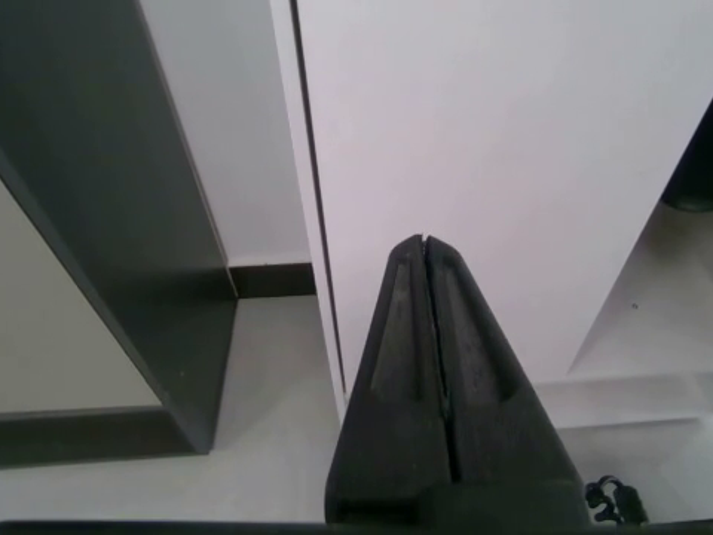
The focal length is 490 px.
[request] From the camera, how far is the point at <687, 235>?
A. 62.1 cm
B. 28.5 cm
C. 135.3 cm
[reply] A
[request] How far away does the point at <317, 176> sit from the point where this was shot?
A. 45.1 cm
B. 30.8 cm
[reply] B
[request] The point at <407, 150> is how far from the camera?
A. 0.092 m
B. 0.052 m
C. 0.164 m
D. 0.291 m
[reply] D
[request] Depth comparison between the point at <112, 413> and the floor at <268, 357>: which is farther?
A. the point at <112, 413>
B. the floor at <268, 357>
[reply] B
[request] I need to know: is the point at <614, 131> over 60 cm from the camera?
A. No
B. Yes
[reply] A
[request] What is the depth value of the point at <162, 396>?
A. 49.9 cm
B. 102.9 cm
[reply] A
